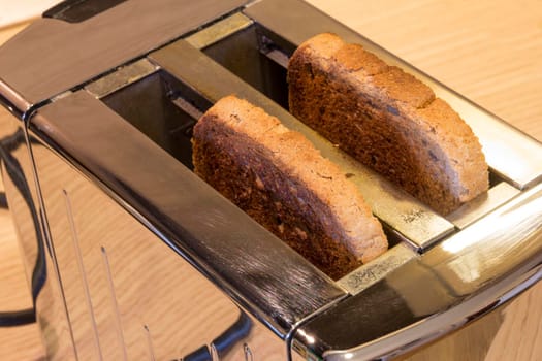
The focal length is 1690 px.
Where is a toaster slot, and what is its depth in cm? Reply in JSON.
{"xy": [269, 78], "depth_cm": 70.1}
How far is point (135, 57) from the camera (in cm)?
68.2
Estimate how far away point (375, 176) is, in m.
0.627
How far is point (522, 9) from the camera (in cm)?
89.6
